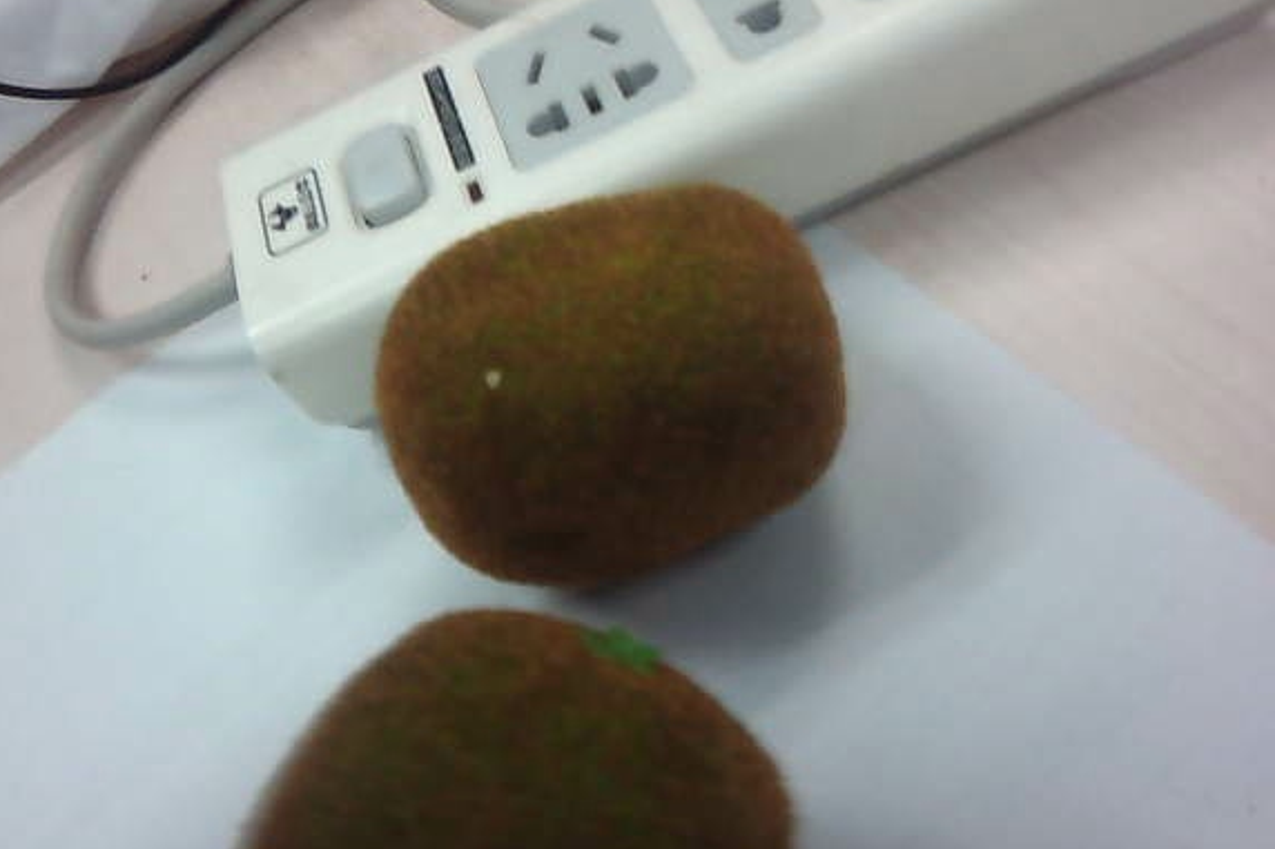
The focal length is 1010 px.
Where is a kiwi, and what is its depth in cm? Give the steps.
Position in the image: (520, 823)
Edges: (259, 812), (790, 812)
Size in the image = 790 − 259 = 531 px
Actual size ≈ 5.1 cm
Depth = focal length × actual size / size in the image = 1010 × 5.1 / 531 = 9.7 cm
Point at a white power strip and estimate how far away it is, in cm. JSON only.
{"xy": [796, 76], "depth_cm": 16.6}
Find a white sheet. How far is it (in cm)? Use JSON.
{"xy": [999, 645], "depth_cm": 14.9}
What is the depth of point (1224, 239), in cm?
16.7
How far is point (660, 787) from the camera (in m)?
0.091
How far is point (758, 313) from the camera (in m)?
0.136
